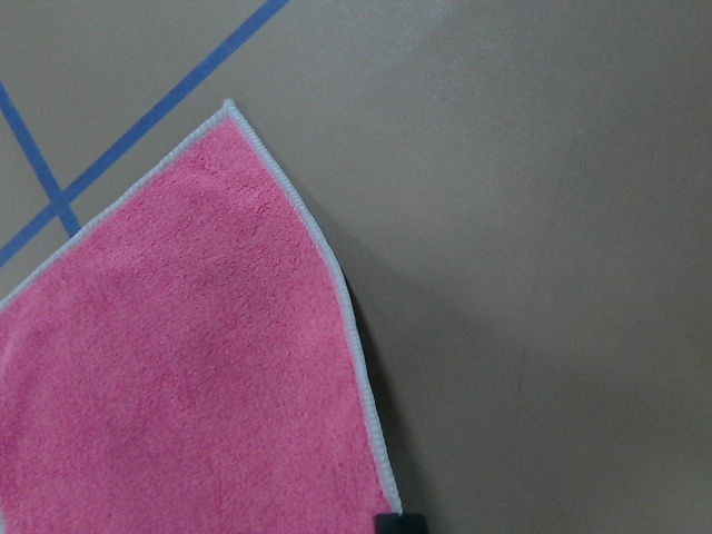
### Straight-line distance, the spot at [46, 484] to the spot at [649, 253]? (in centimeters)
33.5 cm

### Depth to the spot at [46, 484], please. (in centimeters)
28.9 cm

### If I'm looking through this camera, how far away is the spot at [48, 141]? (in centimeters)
32.6 cm

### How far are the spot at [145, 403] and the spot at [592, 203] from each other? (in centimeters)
24.6 cm

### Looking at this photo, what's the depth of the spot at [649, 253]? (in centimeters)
21.9 cm

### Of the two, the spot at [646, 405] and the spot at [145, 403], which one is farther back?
the spot at [145, 403]

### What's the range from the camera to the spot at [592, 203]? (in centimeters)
22.8 cm

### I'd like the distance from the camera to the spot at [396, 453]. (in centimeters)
23.9 cm

